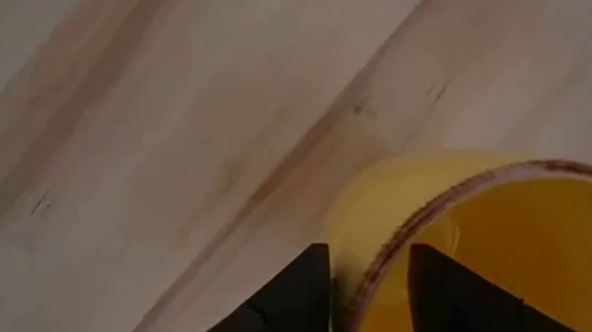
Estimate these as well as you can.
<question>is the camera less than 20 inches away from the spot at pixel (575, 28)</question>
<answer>Yes</answer>
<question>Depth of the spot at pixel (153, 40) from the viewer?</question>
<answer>7.0 inches</answer>
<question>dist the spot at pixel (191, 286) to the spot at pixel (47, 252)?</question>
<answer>2.1 inches</answer>
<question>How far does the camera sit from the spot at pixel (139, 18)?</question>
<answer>6.9 inches</answer>
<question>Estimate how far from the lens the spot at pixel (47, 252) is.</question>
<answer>7.2 inches</answer>
